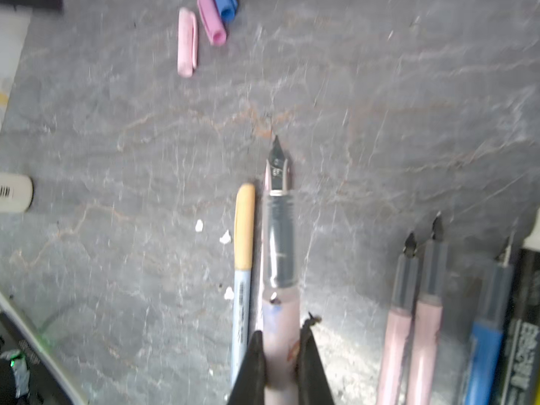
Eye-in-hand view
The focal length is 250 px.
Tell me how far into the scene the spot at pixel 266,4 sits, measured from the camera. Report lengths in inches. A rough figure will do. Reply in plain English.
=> The estimated depth of the spot at pixel 266,4 from the camera is 8in.
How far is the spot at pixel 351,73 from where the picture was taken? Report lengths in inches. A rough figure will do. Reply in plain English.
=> The spot at pixel 351,73 sits 7in from the camera.
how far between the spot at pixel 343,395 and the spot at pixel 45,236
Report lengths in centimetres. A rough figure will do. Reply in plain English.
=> The actual distance between the spot at pixel 343,395 and the spot at pixel 45,236 is close to 39cm.
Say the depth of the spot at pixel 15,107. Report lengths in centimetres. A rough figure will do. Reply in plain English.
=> Along the camera's viewing axis, the spot at pixel 15,107 is 43cm out.
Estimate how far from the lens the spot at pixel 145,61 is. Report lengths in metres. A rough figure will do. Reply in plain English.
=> The camera is separated from the spot at pixel 145,61 by 0.28m.
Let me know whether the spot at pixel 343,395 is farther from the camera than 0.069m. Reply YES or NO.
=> YES.
